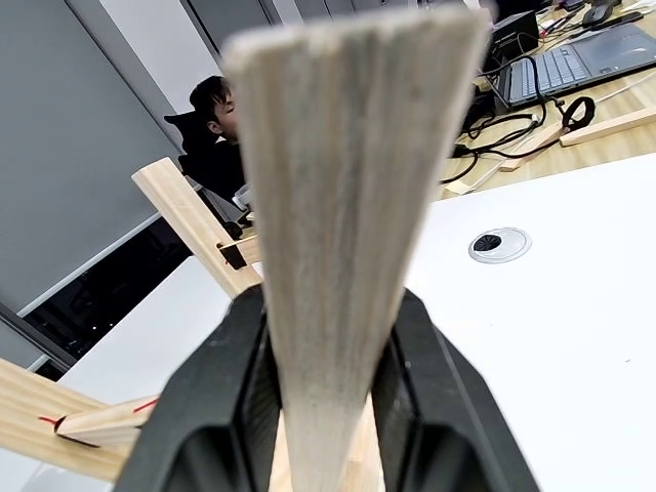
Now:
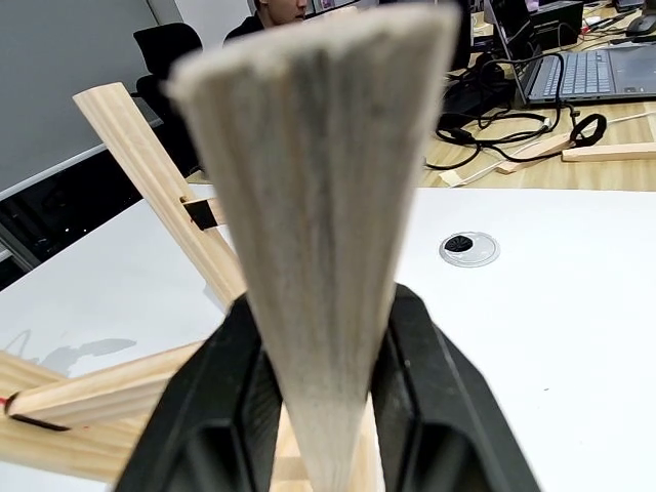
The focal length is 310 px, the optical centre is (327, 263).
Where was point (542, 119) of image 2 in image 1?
[529, 116]
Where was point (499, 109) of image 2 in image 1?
[484, 118]
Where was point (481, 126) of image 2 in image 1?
[472, 137]
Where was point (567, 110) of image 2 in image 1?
[551, 102]
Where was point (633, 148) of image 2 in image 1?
[628, 118]
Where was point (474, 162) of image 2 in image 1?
[475, 168]
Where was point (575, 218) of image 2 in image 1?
[596, 192]
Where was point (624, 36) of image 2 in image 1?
[581, 29]
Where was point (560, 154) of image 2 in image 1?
[558, 141]
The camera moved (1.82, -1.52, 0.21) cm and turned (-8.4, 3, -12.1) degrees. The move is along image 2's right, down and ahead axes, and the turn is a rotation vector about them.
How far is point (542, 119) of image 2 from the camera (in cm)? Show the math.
Same point in image 1: (529, 116)
Lens distortion: small
Without the rotation = (529, 116) rotated by (8.4, -3, 12.1) degrees = (552, 110)
Shift in x = 552 - 542 = 10 px
Pixels from centre = 552 - 327 = 225 px
Depth = (focal length × move right - pixels from centre × move ahead) / shift = (310 × 1.82 - 225 × 0.21) / 10 = (564.2 - 47.25) / 10 = 516.95 / 10 = 51.7 cm
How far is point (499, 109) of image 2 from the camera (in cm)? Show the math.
Same point in image 1: (484, 118)
Lens distortion: small
Without the rotation = (484, 118) rotated by (8.4, -3, 12.1) degrees = (508, 101)
Shift in x = 508 - 499 = 9 px, too small to triangulate
Estimated depth ≈ 59.1 cm
